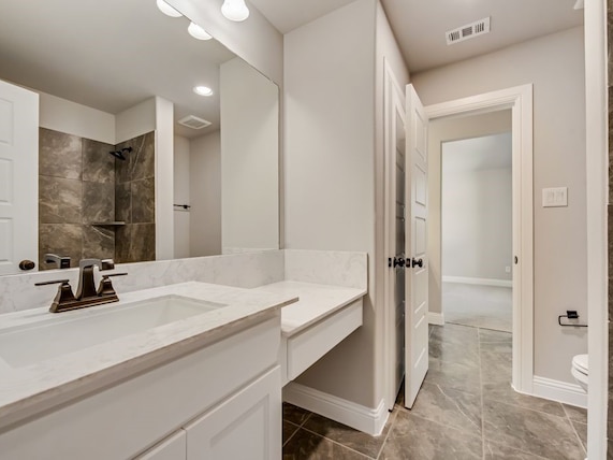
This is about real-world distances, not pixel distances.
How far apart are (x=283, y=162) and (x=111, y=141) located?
97 cm

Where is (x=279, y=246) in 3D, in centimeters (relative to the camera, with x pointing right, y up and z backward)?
(-17, -11, -180)

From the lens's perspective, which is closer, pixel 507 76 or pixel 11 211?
pixel 11 211

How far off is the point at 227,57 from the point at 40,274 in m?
1.23

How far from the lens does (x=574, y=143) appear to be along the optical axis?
1.80m

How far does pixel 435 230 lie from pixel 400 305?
163 cm

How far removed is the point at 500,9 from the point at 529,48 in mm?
470

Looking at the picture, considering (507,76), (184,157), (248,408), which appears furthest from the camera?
(507,76)

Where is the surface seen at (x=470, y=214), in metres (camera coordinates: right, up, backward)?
(3.36, 0.32, -5.78)

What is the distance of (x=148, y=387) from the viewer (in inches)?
22.4

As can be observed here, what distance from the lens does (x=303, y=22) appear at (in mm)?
1711

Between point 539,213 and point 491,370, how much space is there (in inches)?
48.3

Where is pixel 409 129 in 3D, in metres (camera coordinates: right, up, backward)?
(0.63, 0.62, -1.74)

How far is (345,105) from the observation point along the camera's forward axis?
5.19ft

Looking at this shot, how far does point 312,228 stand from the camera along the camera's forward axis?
1704 millimetres

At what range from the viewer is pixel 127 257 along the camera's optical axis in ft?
3.55

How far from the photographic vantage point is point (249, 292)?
3.35 ft

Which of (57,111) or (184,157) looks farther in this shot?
(184,157)

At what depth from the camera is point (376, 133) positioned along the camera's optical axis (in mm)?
1510

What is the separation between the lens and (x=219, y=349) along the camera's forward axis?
27.9 inches

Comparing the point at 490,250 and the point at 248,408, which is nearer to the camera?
the point at 248,408

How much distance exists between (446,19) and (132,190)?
2003mm

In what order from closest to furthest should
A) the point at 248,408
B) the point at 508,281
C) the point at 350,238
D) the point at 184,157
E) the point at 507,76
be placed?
the point at 248,408 → the point at 184,157 → the point at 350,238 → the point at 507,76 → the point at 508,281
